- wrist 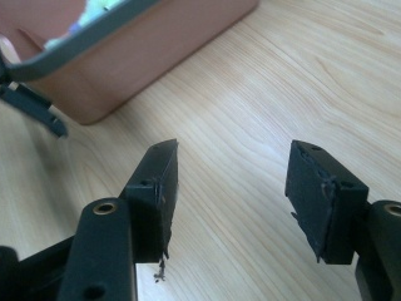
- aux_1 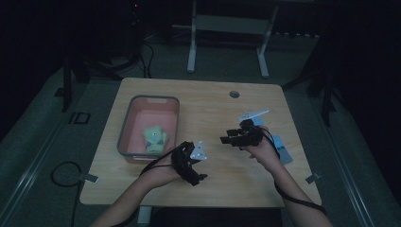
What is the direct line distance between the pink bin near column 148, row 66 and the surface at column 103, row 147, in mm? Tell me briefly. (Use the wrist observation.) Around 88 millimetres.
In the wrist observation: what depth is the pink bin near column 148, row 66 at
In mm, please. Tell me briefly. The camera is 263 millimetres from the pink bin near column 148, row 66.
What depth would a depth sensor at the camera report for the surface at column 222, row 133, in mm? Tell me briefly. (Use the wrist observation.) Close to 233 millimetres.
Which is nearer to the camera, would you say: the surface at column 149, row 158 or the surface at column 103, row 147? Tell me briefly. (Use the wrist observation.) That would be the surface at column 149, row 158.
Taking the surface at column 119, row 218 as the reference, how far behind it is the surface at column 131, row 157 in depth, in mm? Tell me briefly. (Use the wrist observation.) The surface at column 131, row 157 sits 180 millimetres further back.
